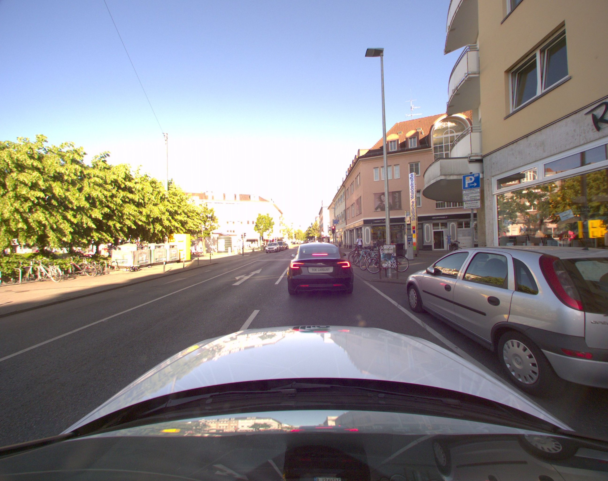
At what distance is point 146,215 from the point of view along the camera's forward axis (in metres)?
16.2

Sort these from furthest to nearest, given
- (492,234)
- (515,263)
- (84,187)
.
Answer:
(84,187) > (492,234) > (515,263)

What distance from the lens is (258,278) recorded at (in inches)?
373

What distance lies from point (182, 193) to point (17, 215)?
13.1 metres

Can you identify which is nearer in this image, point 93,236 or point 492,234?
point 492,234

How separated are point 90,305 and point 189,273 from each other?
22.7 feet

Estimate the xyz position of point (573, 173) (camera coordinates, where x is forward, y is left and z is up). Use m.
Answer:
(5.72, -6.68, 1.62)

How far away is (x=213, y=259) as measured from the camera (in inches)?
910

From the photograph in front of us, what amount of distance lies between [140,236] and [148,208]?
217cm

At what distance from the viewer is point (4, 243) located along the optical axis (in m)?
10.1

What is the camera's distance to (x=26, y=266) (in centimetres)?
1043

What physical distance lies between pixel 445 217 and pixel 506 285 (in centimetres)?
2508

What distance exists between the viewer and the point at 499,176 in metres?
7.91

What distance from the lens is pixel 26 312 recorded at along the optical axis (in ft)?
19.7

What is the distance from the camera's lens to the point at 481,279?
3.03 m

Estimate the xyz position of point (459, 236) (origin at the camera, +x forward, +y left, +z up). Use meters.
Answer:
(23.98, -15.92, 0.30)

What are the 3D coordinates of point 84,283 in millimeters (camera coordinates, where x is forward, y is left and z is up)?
(9903, 9741, -1908)

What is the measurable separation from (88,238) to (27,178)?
419 cm

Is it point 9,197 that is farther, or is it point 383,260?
point 9,197

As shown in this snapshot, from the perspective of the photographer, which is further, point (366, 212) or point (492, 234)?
point (366, 212)

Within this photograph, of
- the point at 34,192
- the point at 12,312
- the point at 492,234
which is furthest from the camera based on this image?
the point at 34,192

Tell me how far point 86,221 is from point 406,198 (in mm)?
26764

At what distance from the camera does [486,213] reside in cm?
849
